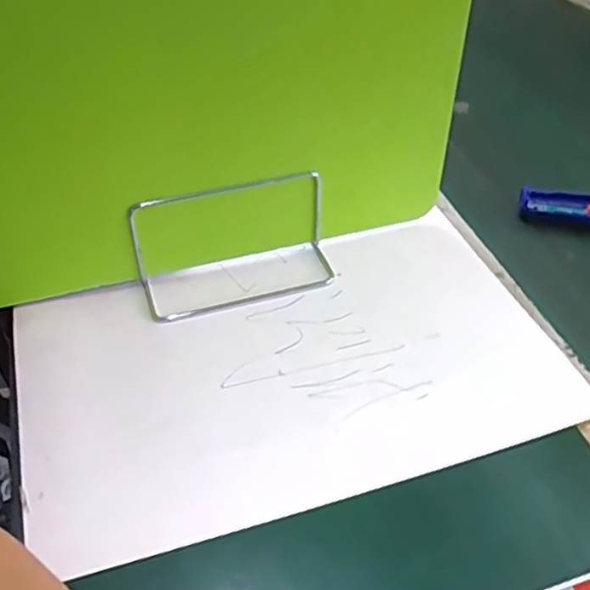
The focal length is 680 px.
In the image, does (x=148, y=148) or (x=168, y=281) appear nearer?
(x=148, y=148)

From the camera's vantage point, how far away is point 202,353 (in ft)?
1.595

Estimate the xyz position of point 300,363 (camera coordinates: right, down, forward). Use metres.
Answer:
(0.004, 0.049, 0.484)

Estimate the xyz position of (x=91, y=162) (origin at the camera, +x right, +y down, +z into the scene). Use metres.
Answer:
(-0.127, -0.083, 0.422)

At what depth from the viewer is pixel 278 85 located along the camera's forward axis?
0.401 m

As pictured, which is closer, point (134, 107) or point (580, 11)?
point (134, 107)

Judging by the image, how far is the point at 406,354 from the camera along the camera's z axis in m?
0.487

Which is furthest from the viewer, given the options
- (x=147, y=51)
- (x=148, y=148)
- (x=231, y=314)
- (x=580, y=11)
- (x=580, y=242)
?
(x=580, y=11)

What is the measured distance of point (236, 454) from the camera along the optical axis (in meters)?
0.430

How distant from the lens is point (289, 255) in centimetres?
56.6

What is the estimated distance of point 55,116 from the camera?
353 mm

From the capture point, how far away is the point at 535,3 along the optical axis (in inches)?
39.85

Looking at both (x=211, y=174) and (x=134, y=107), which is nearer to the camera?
(x=134, y=107)

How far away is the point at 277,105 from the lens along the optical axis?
1.388 feet

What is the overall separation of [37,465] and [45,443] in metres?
0.019

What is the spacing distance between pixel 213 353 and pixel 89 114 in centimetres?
19.7

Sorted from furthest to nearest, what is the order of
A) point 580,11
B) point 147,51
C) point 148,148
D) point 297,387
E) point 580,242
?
point 580,11 → point 580,242 → point 297,387 → point 148,148 → point 147,51

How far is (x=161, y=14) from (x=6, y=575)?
25.3cm

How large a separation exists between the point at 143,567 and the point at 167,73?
262mm

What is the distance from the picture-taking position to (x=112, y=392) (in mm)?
460

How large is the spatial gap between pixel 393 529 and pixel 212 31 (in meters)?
0.284

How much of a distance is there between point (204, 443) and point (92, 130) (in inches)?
8.02

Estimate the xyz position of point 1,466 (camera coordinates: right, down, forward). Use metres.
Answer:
(-0.362, 0.211, 0.830)
